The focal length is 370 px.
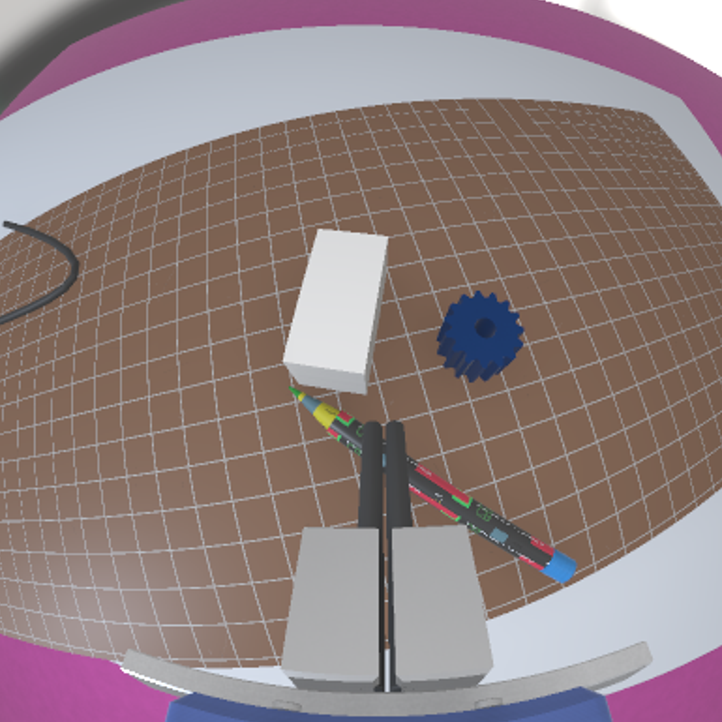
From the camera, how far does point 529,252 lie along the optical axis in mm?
171

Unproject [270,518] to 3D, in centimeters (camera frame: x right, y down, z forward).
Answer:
(-3.6, 6.2, 13.7)

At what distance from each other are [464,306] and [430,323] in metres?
0.023

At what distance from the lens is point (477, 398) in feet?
0.489

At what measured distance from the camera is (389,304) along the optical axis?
0.538 ft

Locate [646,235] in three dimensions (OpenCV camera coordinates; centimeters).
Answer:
(17.7, -7.8, 17.5)

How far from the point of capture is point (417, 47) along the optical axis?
251 millimetres

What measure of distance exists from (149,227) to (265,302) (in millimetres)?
99

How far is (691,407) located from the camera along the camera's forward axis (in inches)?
5.53

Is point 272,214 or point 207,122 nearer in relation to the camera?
point 272,214

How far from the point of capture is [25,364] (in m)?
0.163

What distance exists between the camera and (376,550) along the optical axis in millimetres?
70

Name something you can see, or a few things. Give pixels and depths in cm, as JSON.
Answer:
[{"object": "block", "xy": [338, 312], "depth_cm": 13.1}, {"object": "pen", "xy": [451, 497], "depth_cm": 12.7}, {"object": "gear", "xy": [477, 347], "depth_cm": 13.4}]

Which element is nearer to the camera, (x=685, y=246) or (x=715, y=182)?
(x=685, y=246)

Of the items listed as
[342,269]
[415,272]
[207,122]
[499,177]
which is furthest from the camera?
[207,122]

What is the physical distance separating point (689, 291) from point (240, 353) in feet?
0.836

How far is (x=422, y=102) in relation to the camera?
0.707 feet

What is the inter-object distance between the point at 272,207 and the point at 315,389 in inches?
4.08
